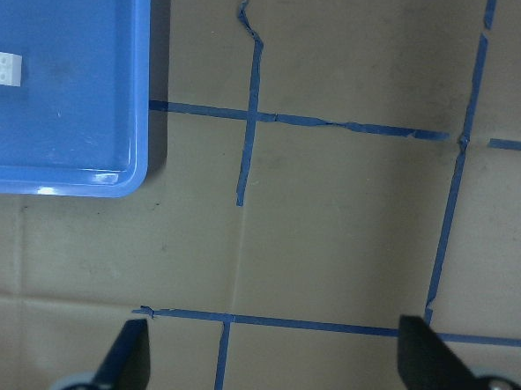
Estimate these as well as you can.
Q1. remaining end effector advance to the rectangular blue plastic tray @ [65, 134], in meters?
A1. 0.294 m

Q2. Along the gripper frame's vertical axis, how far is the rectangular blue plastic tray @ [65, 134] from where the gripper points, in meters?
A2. up by 0.074 m

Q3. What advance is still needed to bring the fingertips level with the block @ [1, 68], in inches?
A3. 10.6 in

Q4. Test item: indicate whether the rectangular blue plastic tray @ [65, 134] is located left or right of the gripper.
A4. left

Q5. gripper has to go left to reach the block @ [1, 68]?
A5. yes

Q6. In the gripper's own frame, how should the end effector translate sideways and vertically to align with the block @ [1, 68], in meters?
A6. left by 0.255 m and up by 0.141 m

